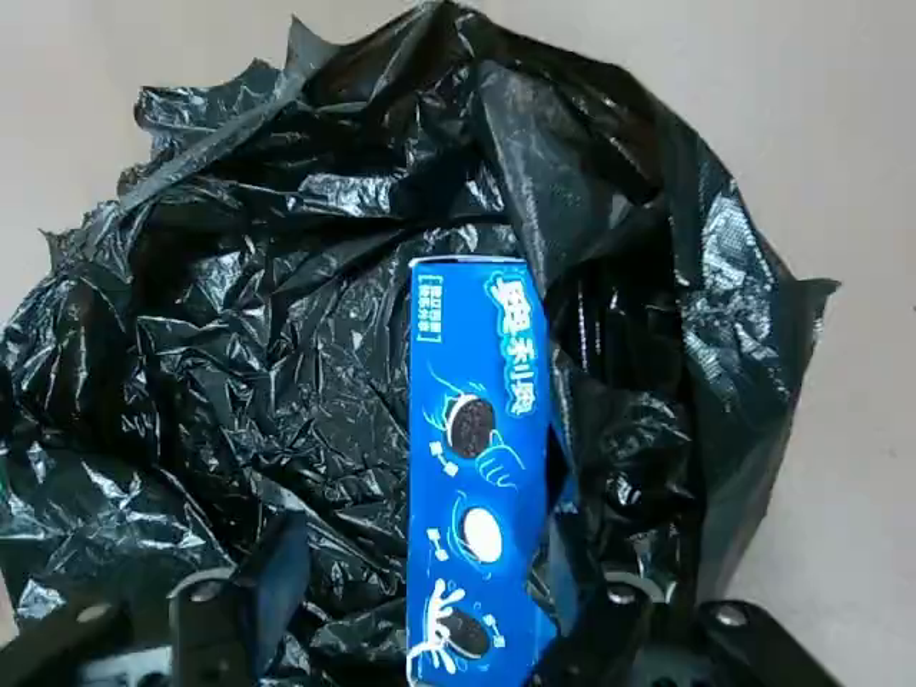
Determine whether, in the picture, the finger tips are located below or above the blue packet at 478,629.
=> above
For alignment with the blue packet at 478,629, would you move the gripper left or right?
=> right
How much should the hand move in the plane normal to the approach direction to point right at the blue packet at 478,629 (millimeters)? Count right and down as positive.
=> (14, 63)
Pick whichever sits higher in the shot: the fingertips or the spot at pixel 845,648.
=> the fingertips
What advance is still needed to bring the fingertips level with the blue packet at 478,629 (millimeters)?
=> 49
